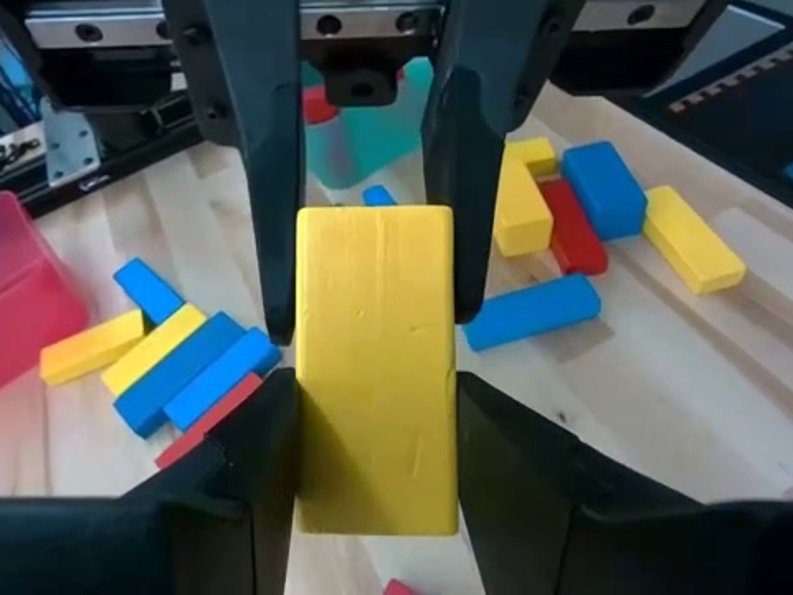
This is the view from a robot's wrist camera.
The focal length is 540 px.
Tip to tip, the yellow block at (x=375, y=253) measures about 5.9 cm.
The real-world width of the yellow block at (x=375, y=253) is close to 2.9 cm.
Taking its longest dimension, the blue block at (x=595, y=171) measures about 6.7 cm.
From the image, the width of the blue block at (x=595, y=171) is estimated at 3.4 cm.
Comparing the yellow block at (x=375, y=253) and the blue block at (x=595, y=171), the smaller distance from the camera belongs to the yellow block.
